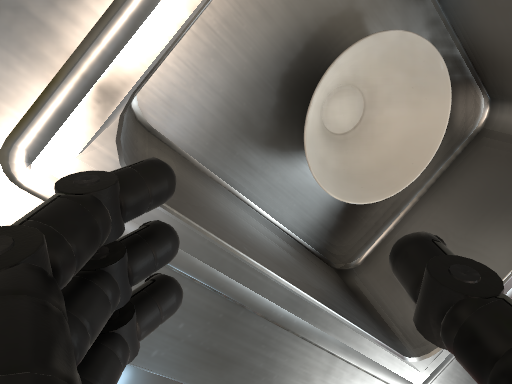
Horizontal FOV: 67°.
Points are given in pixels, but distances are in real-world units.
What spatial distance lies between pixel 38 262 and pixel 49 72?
7.01 inches

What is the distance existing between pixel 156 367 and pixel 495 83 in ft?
1.828

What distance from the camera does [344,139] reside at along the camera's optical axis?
1.615 ft

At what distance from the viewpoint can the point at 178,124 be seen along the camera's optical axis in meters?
0.423

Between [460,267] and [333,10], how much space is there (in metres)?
0.400

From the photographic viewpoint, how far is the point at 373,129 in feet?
1.611

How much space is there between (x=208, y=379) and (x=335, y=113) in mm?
331

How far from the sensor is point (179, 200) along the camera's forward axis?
300 millimetres

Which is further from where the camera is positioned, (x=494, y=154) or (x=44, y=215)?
(x=494, y=154)

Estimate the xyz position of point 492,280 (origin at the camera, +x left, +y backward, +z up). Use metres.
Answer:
(-0.064, -0.104, -0.024)

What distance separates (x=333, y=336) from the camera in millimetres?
389

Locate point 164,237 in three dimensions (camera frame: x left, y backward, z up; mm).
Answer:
(30, -127, -15)

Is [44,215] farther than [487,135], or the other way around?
[487,135]

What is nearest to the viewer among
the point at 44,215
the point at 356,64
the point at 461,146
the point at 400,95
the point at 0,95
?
the point at 44,215

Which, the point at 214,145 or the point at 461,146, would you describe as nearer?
the point at 214,145

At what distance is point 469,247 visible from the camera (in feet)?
1.686

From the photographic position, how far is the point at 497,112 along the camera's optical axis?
571 millimetres

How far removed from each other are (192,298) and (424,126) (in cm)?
33.9

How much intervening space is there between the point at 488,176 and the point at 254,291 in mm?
411

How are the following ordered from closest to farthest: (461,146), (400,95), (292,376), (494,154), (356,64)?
(292,376) < (356,64) < (400,95) < (494,154) < (461,146)

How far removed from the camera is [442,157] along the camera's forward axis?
0.589m

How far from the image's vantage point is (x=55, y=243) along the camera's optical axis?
80mm

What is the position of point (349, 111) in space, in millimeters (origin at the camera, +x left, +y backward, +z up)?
(-118, -486, 102)
